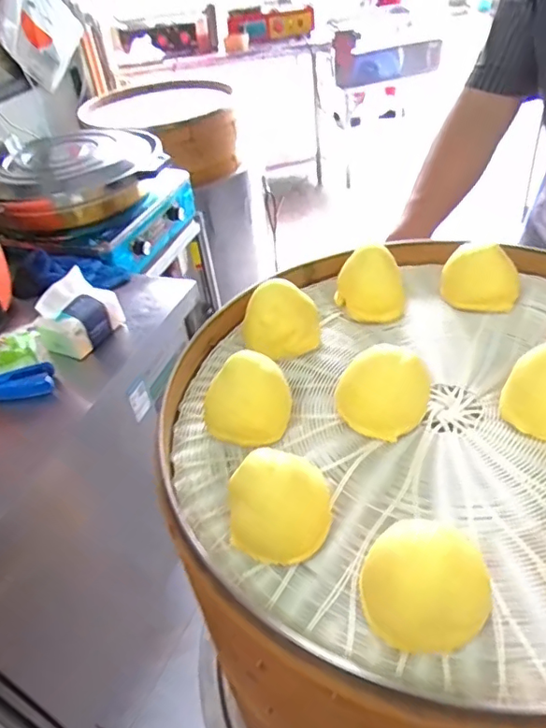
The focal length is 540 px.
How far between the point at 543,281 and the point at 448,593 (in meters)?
0.430

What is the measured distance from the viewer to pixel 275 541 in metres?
0.367

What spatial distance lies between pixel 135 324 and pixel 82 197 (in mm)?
397

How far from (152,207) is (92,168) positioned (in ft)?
0.551

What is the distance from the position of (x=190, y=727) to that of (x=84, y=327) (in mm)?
876

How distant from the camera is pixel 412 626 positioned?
30.0 cm

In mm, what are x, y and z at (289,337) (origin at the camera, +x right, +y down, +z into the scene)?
(16, -25, 523)

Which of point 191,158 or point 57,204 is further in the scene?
point 191,158

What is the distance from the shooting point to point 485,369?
0.509m

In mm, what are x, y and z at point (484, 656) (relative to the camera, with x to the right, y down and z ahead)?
(127, 175, 316)

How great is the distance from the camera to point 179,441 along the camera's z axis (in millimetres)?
478

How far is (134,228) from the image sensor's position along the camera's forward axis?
1.287 metres

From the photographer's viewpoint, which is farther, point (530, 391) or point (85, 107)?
point (85, 107)

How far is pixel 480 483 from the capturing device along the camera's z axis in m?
0.413

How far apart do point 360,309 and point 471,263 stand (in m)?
0.121

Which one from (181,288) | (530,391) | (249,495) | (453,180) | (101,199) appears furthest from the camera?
(101,199)

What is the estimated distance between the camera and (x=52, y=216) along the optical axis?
1.199 metres

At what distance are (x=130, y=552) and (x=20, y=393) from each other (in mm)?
381

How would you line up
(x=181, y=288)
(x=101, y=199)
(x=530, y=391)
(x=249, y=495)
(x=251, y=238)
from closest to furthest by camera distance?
(x=249, y=495) → (x=530, y=391) → (x=181, y=288) → (x=101, y=199) → (x=251, y=238)

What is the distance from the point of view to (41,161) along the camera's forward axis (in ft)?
4.729

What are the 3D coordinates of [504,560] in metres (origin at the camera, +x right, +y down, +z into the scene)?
(0.158, 0.134, 0.363)

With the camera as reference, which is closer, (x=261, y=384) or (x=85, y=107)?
(x=261, y=384)

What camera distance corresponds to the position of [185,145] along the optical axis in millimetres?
1567
